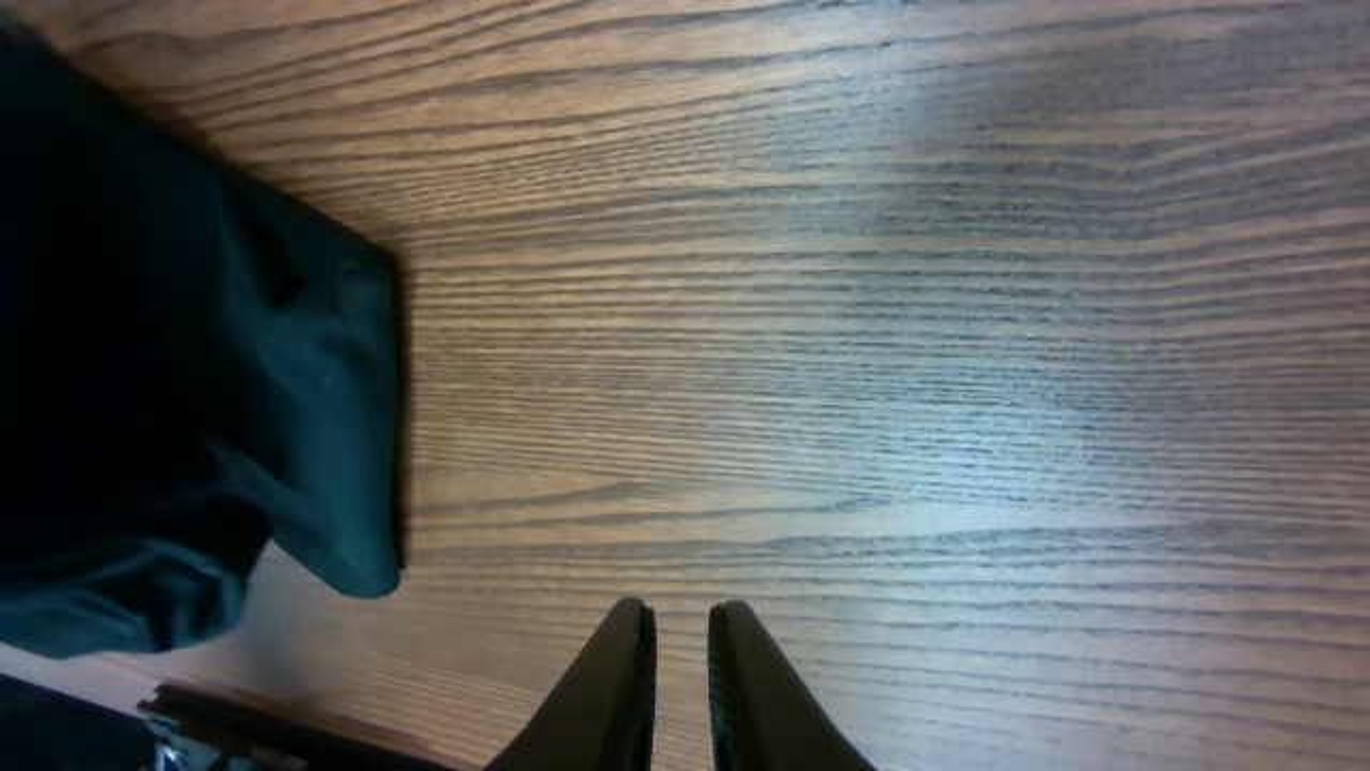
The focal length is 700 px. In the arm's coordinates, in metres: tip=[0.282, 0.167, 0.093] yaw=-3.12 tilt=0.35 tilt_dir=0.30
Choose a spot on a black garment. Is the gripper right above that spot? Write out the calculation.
Black garment: at (202, 392)
Spot straight below the gripper: (815, 330)
Offset right in the picture ≈ -0.213 m
Offset up in the picture ≈ -0.052 m
Picture right, in the arm's axes = (cos(yaw), sin(yaw)) = (cos(-3.12), sin(-3.12)) = (-1.000, -0.022)
Picture up, in the arm's axes = (-sin(yaw), cos(yaw)) = (0.022, -1.000)
Move = offset right × picture right + offset up × picture up = -0.213 × (-1.000, -0.022) + (-0.052) × (0.022, -1.000) = (0.212, 0.057) m
Goal = tip + move = (0.282, 0.167) + (0.212, 0.057) = (0.494, 0.224) m
Length of the move = √(0.212² + 0.057²) = 0.220 m
Lined up (within 0.02 m)? 0.220 ≥ 0.02, so no
